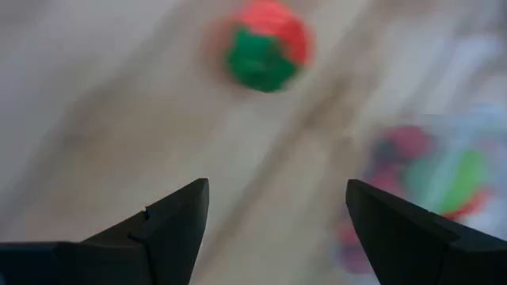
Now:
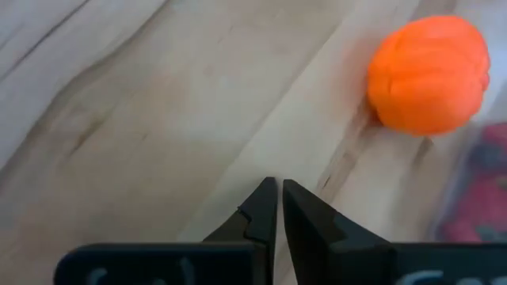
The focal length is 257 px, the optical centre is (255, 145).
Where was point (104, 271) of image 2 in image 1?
on the gripper
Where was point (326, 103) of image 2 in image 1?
[265, 123]
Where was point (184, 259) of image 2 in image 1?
on the gripper
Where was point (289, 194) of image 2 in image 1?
on the gripper
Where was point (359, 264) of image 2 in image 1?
on the gripper
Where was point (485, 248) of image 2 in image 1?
on the gripper
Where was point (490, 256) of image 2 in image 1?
on the gripper
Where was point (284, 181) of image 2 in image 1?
on the gripper
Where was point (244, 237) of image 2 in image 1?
on the gripper
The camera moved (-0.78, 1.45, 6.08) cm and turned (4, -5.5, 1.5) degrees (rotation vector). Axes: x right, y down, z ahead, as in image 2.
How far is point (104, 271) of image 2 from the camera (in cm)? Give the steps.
Match in image 1: it moves with the camera, so can't triangulate
Estimated depth ≈ 3.5 cm
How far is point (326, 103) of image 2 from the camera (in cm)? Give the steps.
Match in image 1: (265, 123)
Lens distortion: small
With the camera's turn undone = (265, 123) rotated by (-4, 5.5, -1.5) degrees = (289, 140)
Parallax in x = 289 − 326 = -37 px
Pixels from centre = 289 − 255 = 34 px
Depth = (focal length × move right − pixels from centre × move ahead) / parallax = (257 × (-0.78) − 34 × 6.08) / (-37) = (-200.46 − 206.72) / (-37) = -407.18 / (-37) = 11.0 cm
